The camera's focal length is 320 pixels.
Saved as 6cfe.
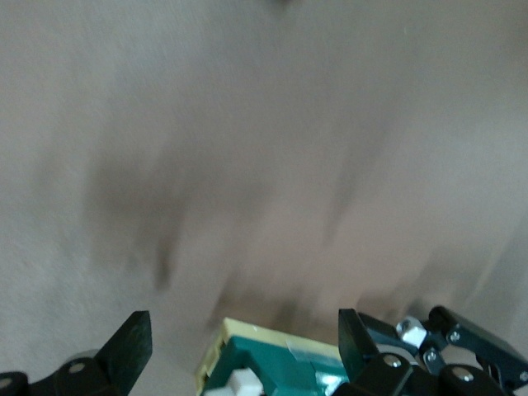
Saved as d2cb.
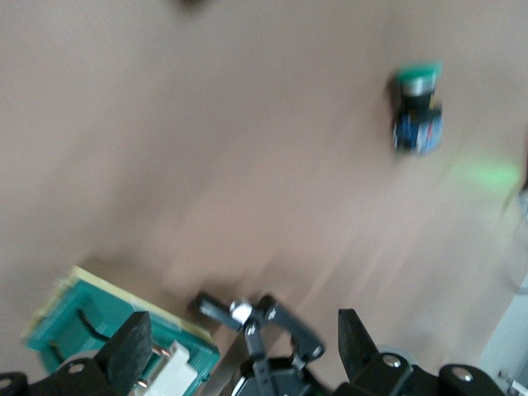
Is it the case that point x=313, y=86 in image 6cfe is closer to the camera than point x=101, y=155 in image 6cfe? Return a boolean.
False
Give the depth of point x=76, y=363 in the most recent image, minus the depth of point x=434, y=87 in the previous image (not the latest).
-8.7 centimetres
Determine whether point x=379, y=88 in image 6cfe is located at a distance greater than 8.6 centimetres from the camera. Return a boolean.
True
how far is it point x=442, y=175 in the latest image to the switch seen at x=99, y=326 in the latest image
37.3 centimetres
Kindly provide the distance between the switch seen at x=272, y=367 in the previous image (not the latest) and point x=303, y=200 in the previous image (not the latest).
9.0 centimetres
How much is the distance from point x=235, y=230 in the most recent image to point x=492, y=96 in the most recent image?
36.0 centimetres
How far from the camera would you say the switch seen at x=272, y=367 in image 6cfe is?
16.4 centimetres
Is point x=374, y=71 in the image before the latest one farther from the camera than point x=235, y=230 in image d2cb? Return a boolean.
False
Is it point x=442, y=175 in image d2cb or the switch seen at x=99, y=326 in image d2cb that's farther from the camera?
Point x=442, y=175 in image d2cb
